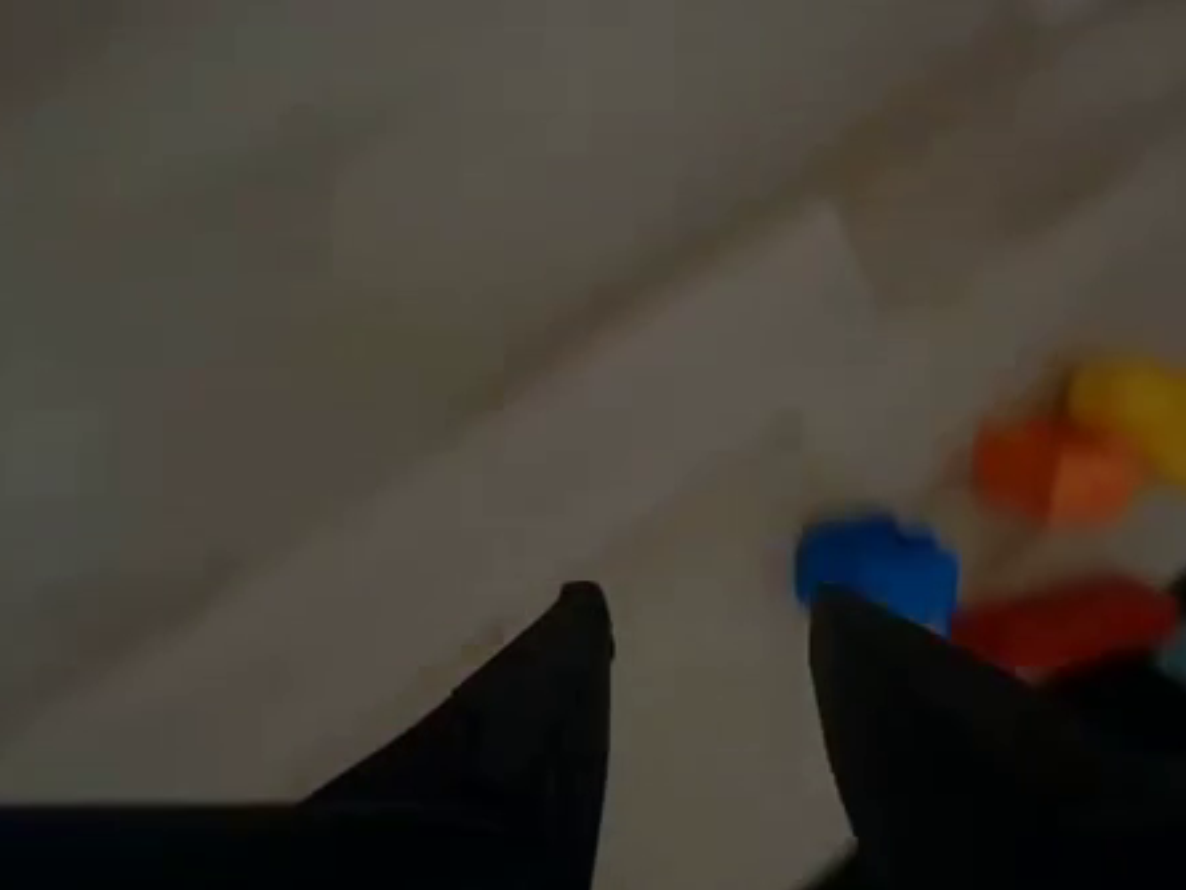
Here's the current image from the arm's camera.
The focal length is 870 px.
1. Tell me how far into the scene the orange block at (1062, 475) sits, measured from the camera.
It's 24.0 cm away.
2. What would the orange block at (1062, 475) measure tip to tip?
4.7 cm.
